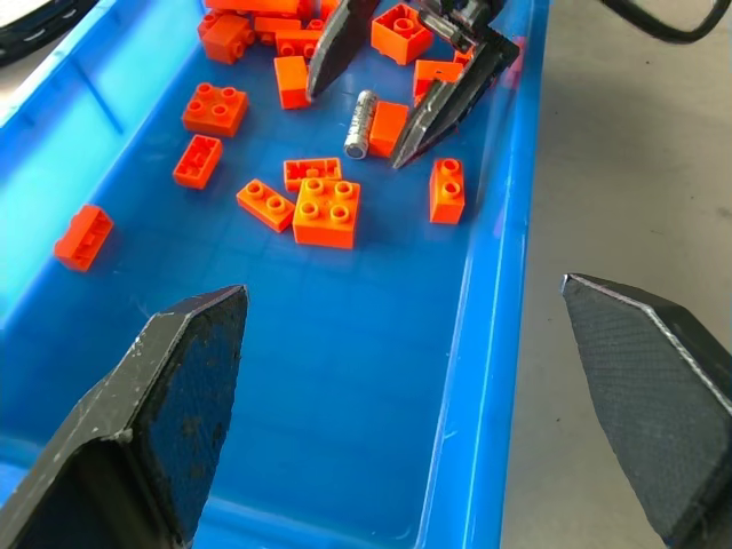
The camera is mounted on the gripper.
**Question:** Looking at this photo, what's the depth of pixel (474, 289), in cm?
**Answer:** Maybe 20.8 centimetres.

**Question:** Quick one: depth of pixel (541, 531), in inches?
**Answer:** It's roughly 7.1 inches from the lens.

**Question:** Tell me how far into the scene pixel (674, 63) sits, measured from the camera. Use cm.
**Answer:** I'd say 31.7 centimetres.

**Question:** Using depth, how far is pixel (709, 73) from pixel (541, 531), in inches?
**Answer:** About 12.9 inches, straight-line.

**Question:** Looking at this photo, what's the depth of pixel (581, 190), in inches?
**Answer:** 10.2 inches.

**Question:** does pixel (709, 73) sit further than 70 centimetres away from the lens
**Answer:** No.

